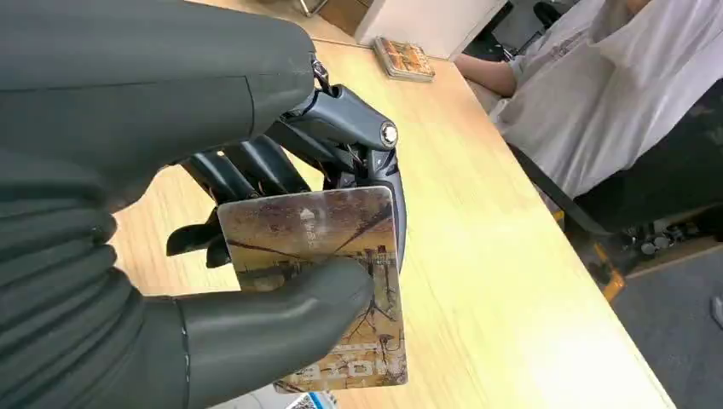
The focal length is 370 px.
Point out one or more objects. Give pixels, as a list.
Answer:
- card (311,226)

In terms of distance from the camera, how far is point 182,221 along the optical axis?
22.5cm

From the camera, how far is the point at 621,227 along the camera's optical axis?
0.761 meters

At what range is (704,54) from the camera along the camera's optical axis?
54.6 centimetres

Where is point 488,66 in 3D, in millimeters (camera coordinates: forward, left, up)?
(932, -325, 355)

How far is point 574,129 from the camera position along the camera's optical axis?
2.276 ft

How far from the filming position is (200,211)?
23.4 centimetres

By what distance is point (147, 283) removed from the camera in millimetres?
196

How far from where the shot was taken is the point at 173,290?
20.2 cm

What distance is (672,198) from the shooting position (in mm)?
707
